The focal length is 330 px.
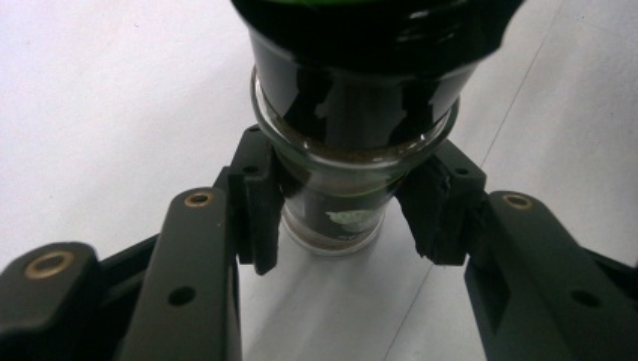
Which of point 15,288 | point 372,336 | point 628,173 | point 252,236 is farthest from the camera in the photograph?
point 628,173

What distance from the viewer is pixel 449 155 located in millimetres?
71

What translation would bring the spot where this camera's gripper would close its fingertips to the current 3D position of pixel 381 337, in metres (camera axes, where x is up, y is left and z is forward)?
(-0.061, -0.018, 0.010)

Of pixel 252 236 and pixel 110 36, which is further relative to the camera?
pixel 110 36

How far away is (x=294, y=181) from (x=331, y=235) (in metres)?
0.03

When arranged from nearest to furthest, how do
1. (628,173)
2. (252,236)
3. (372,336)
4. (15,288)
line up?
1. (15,288)
2. (252,236)
3. (372,336)
4. (628,173)

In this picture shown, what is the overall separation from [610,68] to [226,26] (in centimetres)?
20.9

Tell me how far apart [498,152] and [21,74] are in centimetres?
23.7

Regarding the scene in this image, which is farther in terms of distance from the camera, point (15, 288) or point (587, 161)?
point (587, 161)

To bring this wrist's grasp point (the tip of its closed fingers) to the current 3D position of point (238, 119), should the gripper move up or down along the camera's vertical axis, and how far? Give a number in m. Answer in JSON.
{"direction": "up", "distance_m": 0.025}

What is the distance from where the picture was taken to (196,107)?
158mm

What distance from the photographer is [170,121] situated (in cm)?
15.4

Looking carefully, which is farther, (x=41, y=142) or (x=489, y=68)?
(x=489, y=68)

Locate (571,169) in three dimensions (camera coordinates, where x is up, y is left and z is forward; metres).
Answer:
(0.005, -0.115, 0.148)

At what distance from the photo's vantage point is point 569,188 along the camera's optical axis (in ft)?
0.47

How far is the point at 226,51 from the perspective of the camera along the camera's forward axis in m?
0.17

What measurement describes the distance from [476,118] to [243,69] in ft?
0.39

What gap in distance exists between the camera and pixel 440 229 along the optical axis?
0.06m

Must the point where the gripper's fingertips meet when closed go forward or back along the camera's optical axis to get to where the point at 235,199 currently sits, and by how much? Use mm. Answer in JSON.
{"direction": "back", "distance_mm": 43}

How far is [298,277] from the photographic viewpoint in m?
0.13

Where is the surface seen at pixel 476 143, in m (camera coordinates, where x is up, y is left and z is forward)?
(0.017, -0.074, 0.153)

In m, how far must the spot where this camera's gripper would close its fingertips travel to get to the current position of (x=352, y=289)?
0.05

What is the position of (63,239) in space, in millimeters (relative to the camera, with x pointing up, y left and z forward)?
(-24, 103, 130)

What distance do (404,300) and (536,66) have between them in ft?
0.47

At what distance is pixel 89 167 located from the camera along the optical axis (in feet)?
0.47

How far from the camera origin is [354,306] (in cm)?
12.2

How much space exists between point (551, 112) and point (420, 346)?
131 millimetres
